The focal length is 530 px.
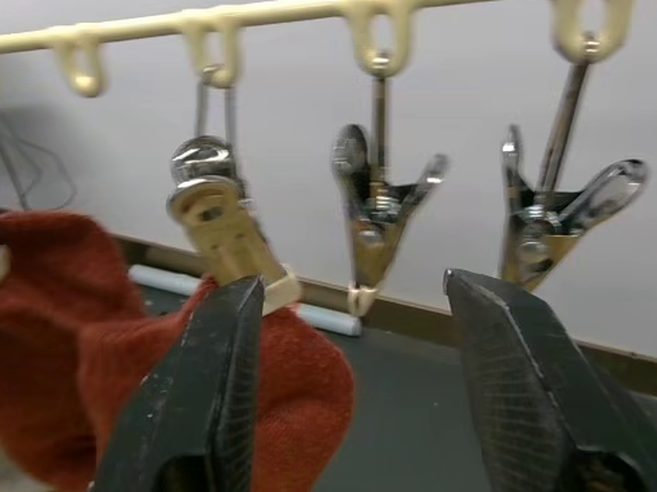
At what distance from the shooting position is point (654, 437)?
0.062 metres

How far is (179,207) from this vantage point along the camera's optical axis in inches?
6.26

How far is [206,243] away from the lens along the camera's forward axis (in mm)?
165

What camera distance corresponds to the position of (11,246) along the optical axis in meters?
0.218

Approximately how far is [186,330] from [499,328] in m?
0.047

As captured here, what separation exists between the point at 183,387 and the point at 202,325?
13mm

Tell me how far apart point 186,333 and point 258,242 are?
9.5cm

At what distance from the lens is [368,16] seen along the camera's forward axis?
6.74 inches

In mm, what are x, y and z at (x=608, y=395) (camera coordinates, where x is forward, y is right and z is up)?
(66, 35, -19)

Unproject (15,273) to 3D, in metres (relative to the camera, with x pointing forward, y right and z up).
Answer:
(0.221, -0.136, -0.012)

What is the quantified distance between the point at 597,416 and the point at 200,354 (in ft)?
0.165

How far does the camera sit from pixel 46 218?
222 mm

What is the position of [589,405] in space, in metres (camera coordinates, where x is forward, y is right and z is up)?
(0.064, 0.031, -0.019)

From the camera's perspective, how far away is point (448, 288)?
4.27 inches

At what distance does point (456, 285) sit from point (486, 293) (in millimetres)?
16

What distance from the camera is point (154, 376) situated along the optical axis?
0.070 m

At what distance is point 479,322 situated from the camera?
0.089 meters
